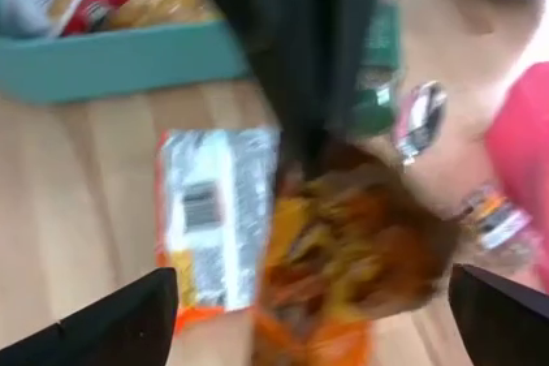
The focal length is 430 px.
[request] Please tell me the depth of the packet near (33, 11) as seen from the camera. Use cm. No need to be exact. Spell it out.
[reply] Twenty-six centimetres
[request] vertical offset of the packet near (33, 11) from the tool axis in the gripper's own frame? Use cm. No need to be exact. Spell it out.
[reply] Up eight centimetres
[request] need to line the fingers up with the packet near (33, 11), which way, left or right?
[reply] Left
